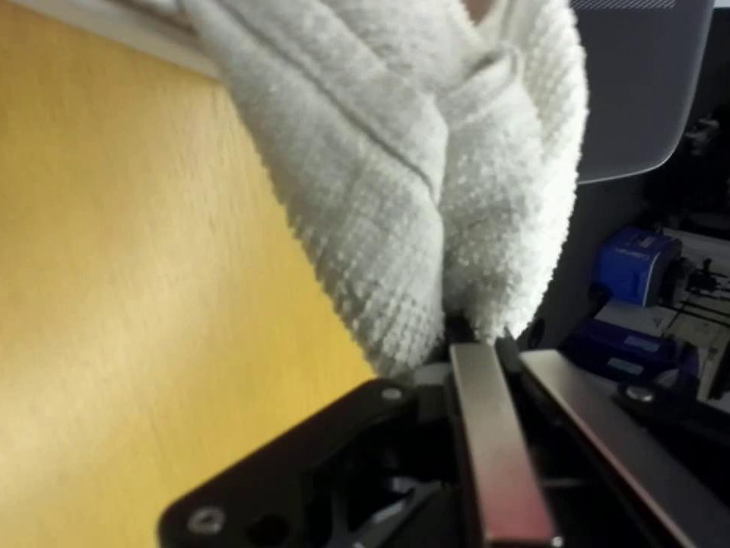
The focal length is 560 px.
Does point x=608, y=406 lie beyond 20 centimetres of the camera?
No.
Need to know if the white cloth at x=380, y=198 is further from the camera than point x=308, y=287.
No.
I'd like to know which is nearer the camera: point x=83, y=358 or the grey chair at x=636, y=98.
point x=83, y=358
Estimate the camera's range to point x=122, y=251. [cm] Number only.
30.2
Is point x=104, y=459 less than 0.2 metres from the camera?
No.
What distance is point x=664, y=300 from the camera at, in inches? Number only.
167.9
